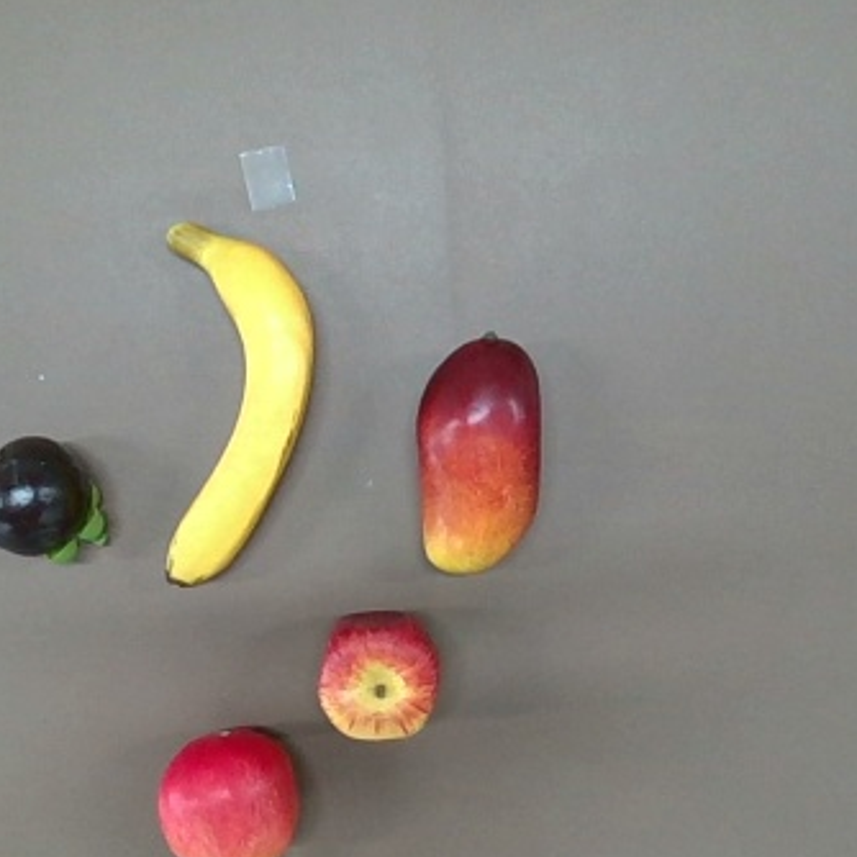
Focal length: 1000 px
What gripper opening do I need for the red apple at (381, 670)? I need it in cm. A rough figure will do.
6cm.
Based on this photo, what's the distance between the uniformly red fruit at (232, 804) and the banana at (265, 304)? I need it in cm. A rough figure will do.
26cm.
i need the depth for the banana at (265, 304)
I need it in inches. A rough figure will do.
20in.
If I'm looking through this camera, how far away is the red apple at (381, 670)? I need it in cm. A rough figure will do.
51cm.
